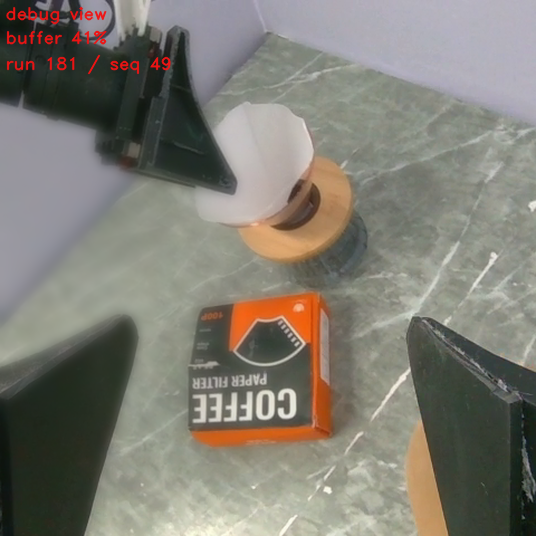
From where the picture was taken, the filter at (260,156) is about 41 centimetres away.
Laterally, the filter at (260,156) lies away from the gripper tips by 2 centimetres to the left.
